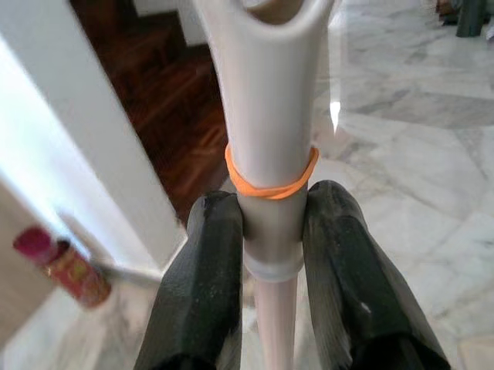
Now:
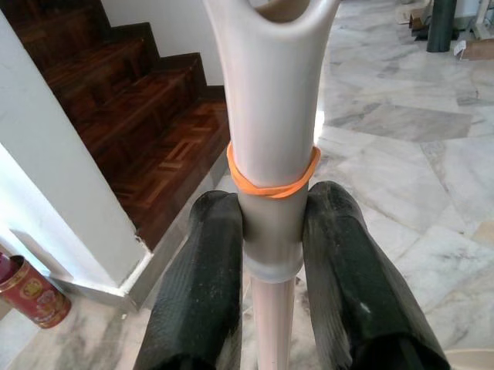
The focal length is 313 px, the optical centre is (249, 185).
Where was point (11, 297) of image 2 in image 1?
[59, 278]
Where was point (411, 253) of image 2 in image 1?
[451, 239]
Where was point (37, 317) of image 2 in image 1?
[82, 298]
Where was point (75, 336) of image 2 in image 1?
[118, 317]
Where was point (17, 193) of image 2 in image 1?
[68, 176]
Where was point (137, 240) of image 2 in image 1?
[178, 222]
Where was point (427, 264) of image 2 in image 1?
[469, 249]
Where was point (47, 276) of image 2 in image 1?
[88, 259]
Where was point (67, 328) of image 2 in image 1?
[110, 309]
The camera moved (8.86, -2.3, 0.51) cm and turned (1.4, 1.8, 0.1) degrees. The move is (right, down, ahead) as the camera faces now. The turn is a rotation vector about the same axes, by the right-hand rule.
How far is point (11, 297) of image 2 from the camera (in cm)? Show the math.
Same point in image 1: (59, 278)
Lens distortion: small
Corrected for the turn = (59, 278) rotated by (-1.4, -1.8, -0.1) degrees = (44, 289)
Disparity in x = 44 - 11 = 33 px
Pixels from centre = 44 - 249 = -205 px
Depth = (focal length · move right - pixels from centre · move ahead) / disparity = (313 · 8.86 - (-205) · 0.51) / 33 = (2773.18 - (-104.55)) / 33 = 2877.73 / 33 = 87.2 cm
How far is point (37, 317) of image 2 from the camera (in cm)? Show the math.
Same point in image 1: (82, 298)
Lens distortion: small
Corrected for the turn = (82, 298) rotated by (-1.4, -1.8, -0.1) degrees = (68, 309)
Disparity in x = 68 - 37 = 31 px
Pixels from centre = 68 - 249 = -181 px
Depth = (focal length · move right - pixels from centre · move ahead) / disparity = (313 · 8.86 - (-181) · 0.51) / 31 = (2773.18 - (-92.31)) / 31 = 2865.49 / 31 = 92.4 cm
